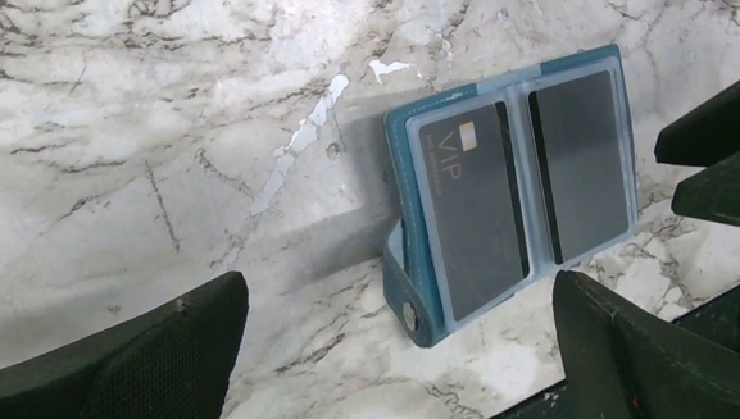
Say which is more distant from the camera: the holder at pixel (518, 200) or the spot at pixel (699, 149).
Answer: The holder at pixel (518, 200) is the farther one.
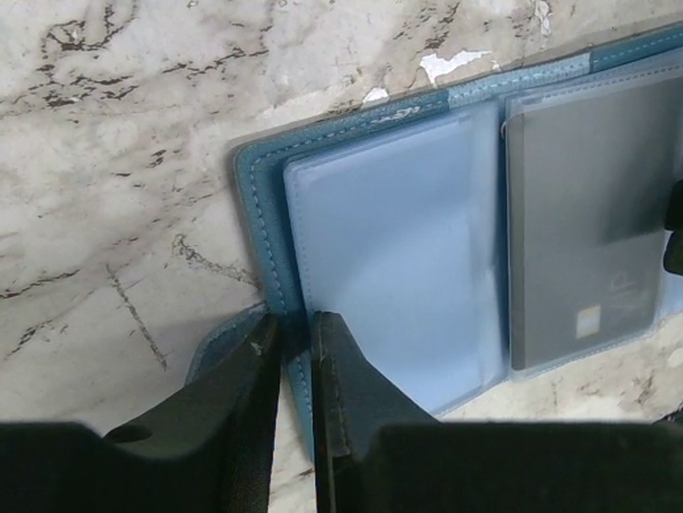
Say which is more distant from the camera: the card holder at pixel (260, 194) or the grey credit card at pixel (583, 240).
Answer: The grey credit card is the farther one.
